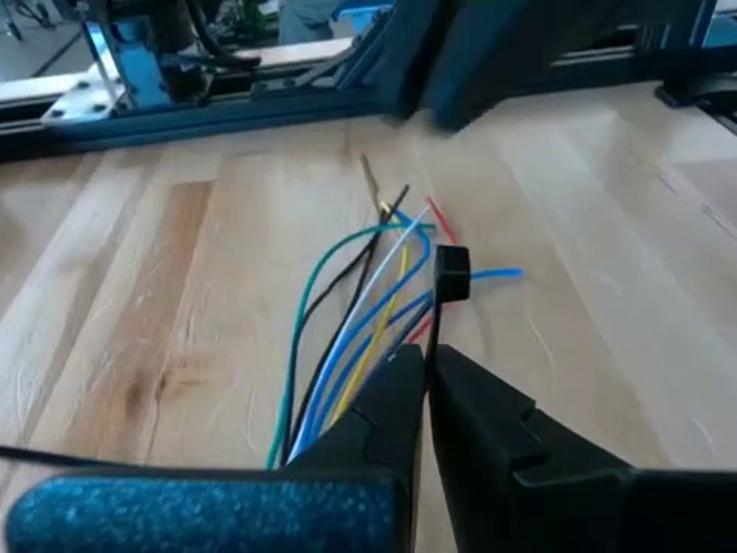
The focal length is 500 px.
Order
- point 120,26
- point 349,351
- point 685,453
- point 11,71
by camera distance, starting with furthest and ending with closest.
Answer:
point 11,71, point 120,26, point 349,351, point 685,453

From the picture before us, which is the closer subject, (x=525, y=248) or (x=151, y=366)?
(x=151, y=366)

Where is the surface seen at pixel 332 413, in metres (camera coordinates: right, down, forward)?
(-0.013, 0.050, 0.181)

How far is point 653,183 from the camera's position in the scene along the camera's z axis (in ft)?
0.88

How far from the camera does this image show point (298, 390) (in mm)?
191

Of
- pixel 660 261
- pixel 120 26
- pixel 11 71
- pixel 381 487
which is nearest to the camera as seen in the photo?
pixel 381 487

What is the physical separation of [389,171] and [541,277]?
12.3 cm

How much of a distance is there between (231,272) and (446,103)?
0.19m

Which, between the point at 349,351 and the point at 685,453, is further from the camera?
the point at 349,351

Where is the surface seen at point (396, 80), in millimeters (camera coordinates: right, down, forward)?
(4, -31, 78)

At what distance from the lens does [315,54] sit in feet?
1.43

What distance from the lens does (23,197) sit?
32.5 centimetres

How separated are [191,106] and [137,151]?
50mm

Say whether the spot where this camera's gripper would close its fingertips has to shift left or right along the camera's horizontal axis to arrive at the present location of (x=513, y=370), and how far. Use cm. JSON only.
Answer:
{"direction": "right", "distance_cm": 4.3}

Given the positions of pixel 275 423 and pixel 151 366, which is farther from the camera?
pixel 151 366

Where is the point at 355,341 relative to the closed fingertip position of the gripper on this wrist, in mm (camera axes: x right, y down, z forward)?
(-17, 7, 96)

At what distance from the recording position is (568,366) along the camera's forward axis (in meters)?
0.19

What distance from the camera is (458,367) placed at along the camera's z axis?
0.294 ft

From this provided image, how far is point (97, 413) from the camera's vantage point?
0.19m

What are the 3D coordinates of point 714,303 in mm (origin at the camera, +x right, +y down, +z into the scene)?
(143, 11, 202)

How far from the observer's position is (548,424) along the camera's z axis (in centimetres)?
6.8

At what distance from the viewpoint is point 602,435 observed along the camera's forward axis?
0.539 ft

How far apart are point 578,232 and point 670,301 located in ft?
0.18

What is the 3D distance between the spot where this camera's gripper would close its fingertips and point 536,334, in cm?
10.6

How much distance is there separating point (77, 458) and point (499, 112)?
31.7 cm

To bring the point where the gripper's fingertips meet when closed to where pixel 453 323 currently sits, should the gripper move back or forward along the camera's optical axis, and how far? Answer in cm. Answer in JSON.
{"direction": "forward", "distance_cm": 9.9}

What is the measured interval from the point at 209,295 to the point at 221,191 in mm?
94
